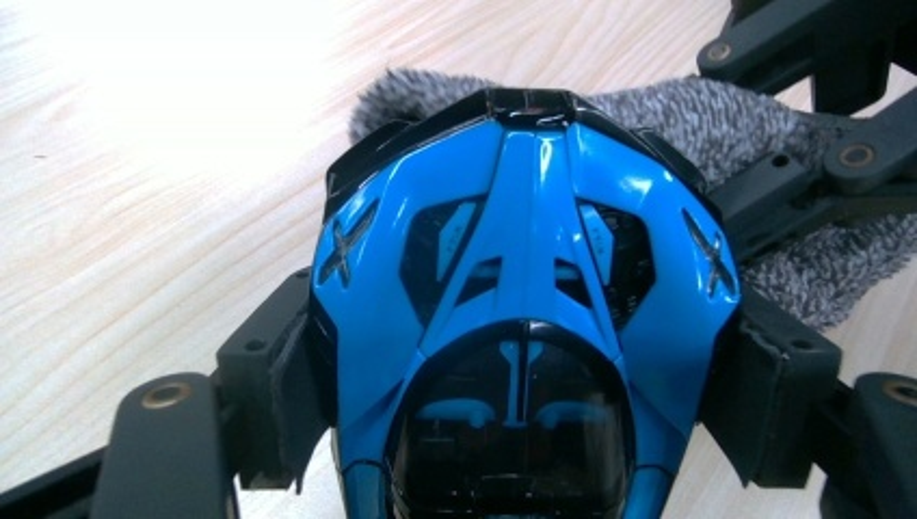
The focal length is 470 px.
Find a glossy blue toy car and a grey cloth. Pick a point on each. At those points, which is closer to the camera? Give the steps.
Glossy blue toy car: at (526, 280), depth ~ 6.6 cm
Grey cloth: at (727, 124), depth ~ 9.5 cm
Depths: 6.6 < 9.5
Closer to the camera: glossy blue toy car
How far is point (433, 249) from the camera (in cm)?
6.7
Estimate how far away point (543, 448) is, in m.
0.069
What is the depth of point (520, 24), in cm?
31.8
